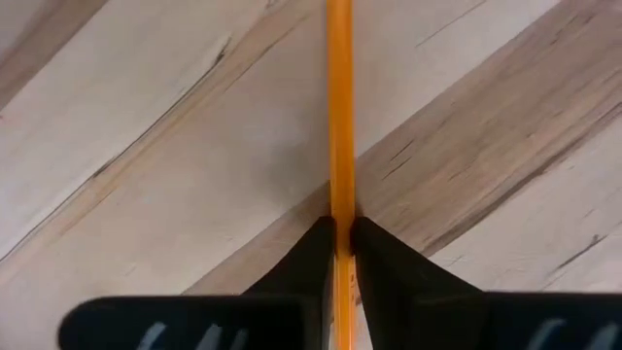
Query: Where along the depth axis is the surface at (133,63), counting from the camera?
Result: About 0.105 m
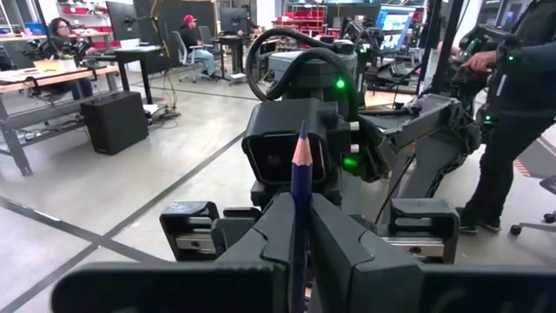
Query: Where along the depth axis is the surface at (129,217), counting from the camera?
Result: About 2.102 m
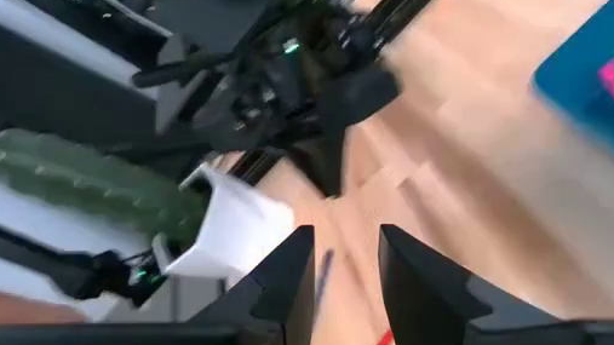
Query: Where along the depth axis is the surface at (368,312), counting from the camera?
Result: About 0.408 m
